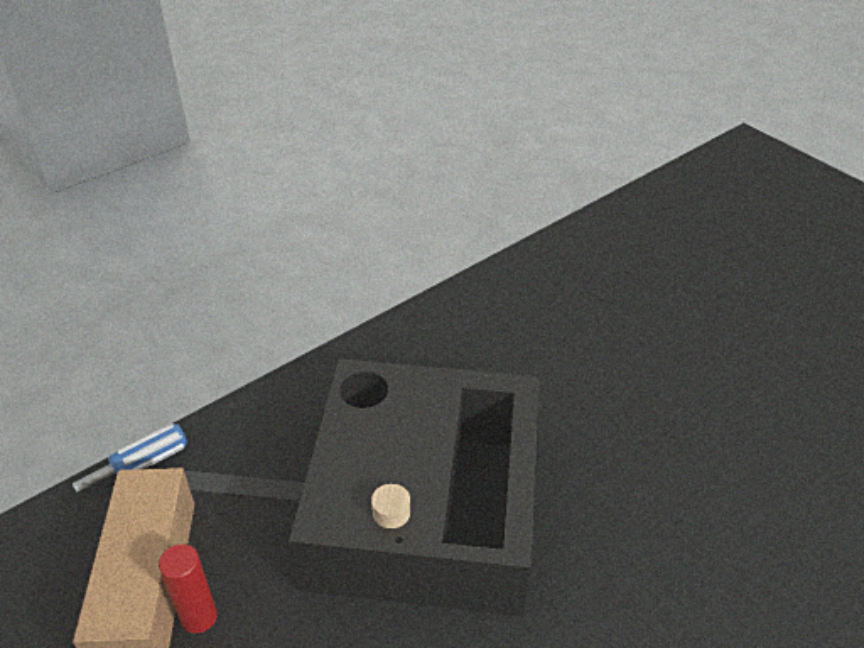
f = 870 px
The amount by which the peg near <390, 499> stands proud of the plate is 2 cm.
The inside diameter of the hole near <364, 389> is 4 cm.
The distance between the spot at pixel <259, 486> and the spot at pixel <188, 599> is 15 cm.
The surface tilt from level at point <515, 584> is 90 degrees.
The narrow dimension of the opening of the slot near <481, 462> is 5 cm.
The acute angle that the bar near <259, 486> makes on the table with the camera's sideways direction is 7 degrees.
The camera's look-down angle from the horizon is 44 degrees.
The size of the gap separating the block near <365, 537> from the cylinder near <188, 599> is 7 cm.
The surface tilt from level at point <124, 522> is 0 degrees.
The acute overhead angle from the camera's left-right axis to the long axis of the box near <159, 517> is 87 degrees.
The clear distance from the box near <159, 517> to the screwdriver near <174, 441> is 3 cm.
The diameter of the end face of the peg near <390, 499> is 3 cm.
